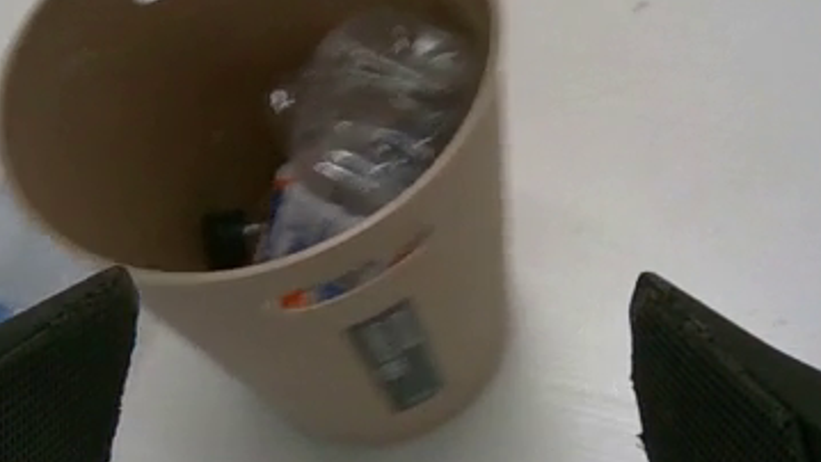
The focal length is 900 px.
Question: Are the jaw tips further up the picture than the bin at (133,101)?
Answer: no

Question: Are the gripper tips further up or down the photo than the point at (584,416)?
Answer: up

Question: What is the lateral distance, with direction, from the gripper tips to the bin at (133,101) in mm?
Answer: left 124

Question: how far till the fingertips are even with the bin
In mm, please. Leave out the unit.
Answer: 208

